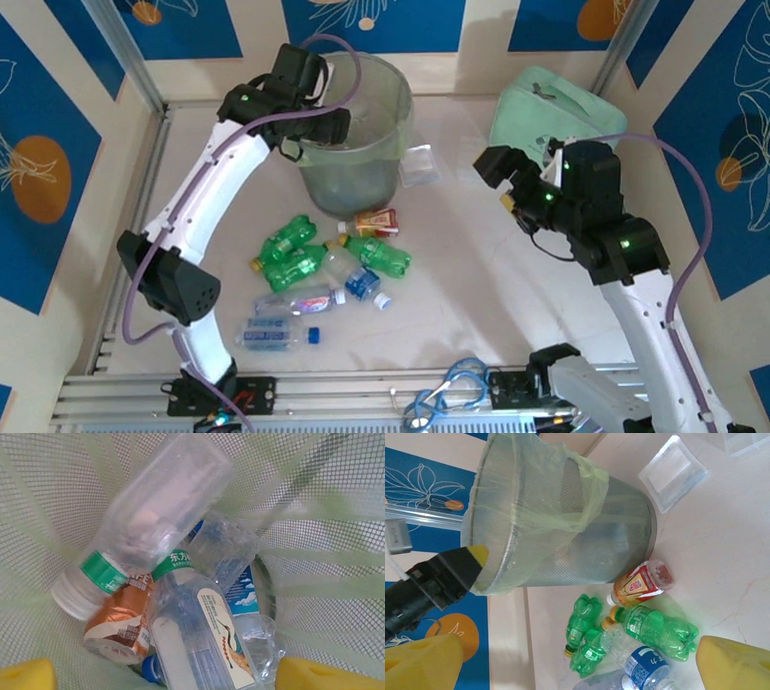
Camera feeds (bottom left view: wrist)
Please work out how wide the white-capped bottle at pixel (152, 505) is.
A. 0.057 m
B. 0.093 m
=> A
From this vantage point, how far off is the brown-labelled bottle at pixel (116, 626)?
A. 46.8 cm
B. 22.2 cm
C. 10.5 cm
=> B
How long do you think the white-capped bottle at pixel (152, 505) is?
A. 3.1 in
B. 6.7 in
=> B
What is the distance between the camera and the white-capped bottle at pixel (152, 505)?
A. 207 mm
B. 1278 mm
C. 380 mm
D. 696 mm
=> A
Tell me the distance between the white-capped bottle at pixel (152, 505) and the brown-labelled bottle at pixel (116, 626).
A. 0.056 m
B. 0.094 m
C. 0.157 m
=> B
